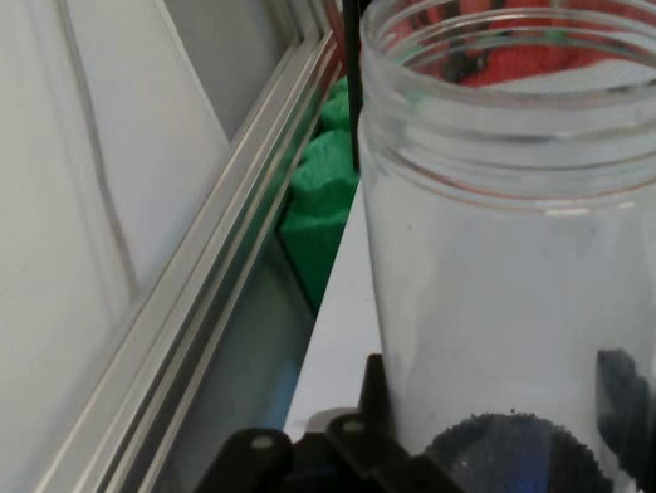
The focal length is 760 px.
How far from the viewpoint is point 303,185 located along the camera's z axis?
80.6cm

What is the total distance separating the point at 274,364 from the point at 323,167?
0.22m

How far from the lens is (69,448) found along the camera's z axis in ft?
1.71

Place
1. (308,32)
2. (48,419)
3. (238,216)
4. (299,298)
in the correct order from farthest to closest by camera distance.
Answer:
(308,32)
(299,298)
(238,216)
(48,419)

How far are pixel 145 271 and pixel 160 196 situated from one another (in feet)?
0.28

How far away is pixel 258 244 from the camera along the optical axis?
0.74 m

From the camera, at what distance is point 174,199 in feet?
2.46

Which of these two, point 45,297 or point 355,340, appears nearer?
point 355,340

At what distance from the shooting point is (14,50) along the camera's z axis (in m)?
0.59

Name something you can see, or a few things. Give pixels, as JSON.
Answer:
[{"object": "jar", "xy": [541, 209]}]

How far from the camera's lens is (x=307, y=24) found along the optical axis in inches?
41.48

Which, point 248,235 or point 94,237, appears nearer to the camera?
point 94,237

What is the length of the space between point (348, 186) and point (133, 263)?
0.24 metres

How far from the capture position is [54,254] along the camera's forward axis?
0.59m

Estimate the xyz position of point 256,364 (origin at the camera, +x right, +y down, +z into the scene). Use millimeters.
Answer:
(-75, 124, 801)

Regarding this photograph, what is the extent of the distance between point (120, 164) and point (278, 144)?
205 millimetres

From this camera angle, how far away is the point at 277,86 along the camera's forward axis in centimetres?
93.7

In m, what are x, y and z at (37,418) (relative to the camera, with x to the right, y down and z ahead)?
(-0.204, 0.121, 0.545)
